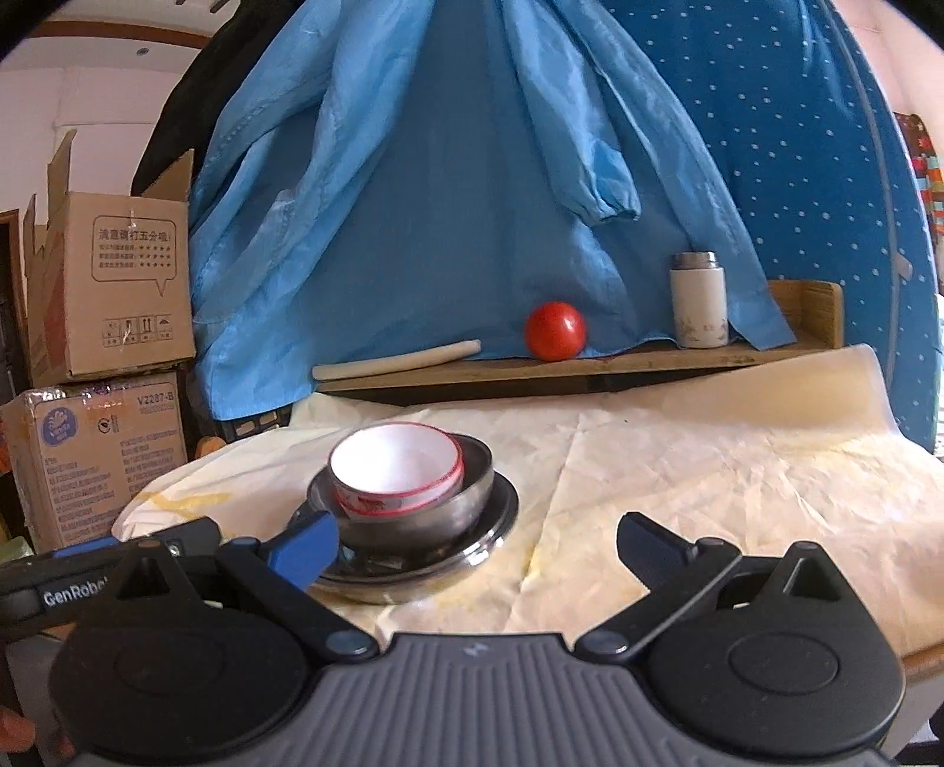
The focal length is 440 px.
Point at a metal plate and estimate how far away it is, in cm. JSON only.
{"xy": [361, 579], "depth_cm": 22.1}
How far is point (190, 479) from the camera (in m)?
0.385
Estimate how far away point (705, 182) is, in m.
0.410
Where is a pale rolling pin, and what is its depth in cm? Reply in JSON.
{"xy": [437, 355], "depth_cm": 56.5}
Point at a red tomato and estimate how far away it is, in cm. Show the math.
Location: (555, 331)
Endpoints: (525, 331), (585, 331)
Apparent size = 585 - 525 = 60 px
Actual size ≈ 6.9 cm
Distance from the camera = focal length · actual size / apparent size = 440 · 6.9 / 60 = 50.6 cm
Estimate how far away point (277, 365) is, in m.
0.554
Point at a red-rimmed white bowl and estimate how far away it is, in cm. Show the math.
Location: (395, 467)
Endpoints: (332, 478), (461, 457)
Apparent size = √((461 - 332)² + (478 - 457)²) = 131 px
Actual size ≈ 8.4 cm
Distance from the camera = focal length · actual size / apparent size = 440 · 8.4 / 131 = 28.2 cm
